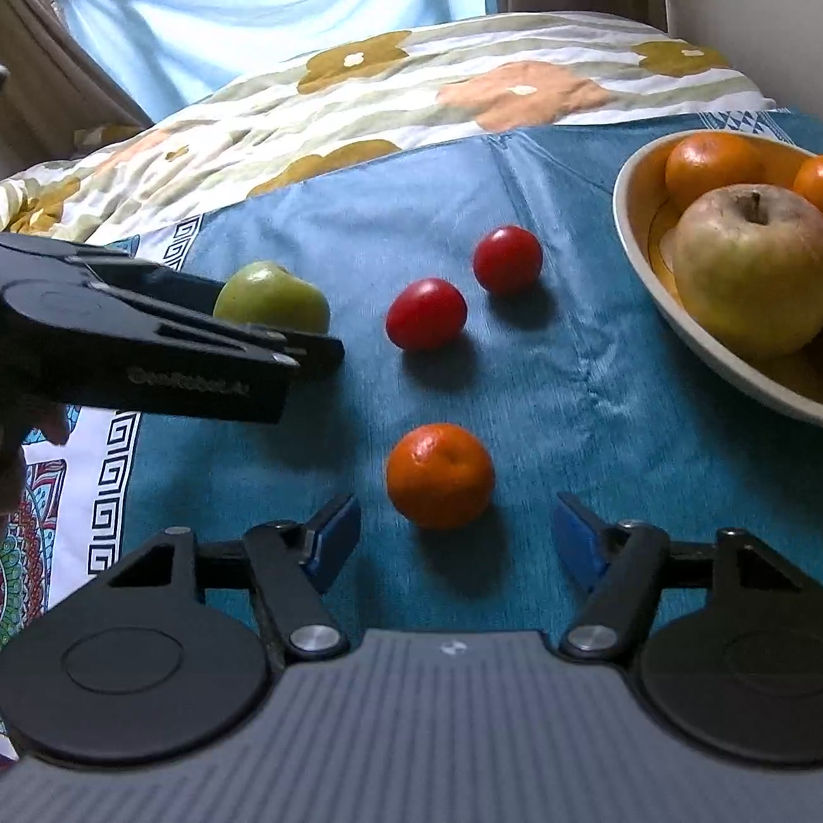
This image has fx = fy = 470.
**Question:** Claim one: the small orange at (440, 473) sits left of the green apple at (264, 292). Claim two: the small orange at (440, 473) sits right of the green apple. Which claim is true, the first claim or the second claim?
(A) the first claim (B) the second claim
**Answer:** (B)

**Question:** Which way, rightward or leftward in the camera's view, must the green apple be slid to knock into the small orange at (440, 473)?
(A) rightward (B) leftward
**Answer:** (A)

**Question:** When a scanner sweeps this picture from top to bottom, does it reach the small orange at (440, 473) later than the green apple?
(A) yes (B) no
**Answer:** (A)

